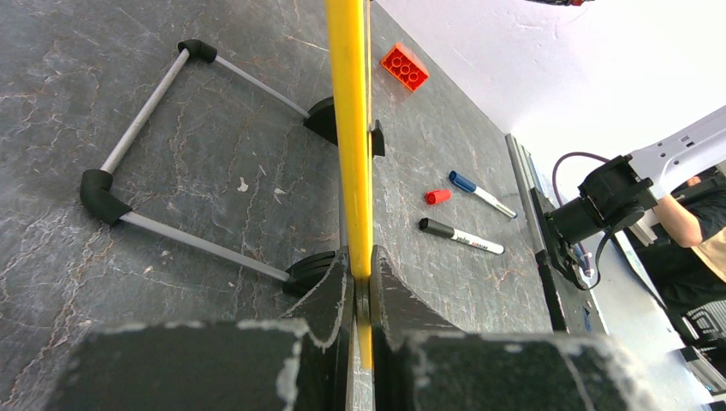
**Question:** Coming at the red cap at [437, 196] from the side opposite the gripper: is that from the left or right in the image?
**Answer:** right

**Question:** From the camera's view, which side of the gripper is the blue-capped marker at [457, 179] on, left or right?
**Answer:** right

